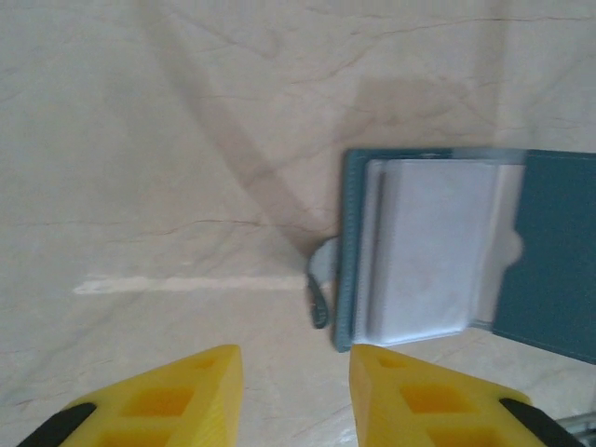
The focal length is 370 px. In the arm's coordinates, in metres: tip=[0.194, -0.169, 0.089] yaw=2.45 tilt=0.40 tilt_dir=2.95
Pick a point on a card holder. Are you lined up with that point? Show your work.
Card holder: pixel (438, 261)
Where the gripper would land: (234, 263)
Offset right in the image ≈ 0.099 m
Offset up in the image ≈ -0.007 m
Image right, in the arm's axes = (cos(yaw), sin(yaw)) = (cos(2.45), sin(2.45)) = (-0.770, 0.638)
Image up, in the arm's axes = (-sin(yaw), cos(yaw)) = (-0.638, -0.770)
Move = offset right × image right + offset up × image up = 0.099 × (-0.770, 0.638) + (-0.007) × (-0.638, -0.770) = (-0.072, 0.069) m
New position = tip + move = (0.194, -0.169) + (-0.072, 0.069) = (0.122, -0.100) m
Distance to move = √((-0.072)² + 0.069²) = 0.100 m
Lined up (within 0.02 m)? 0.100 ≥ 0.02, so no
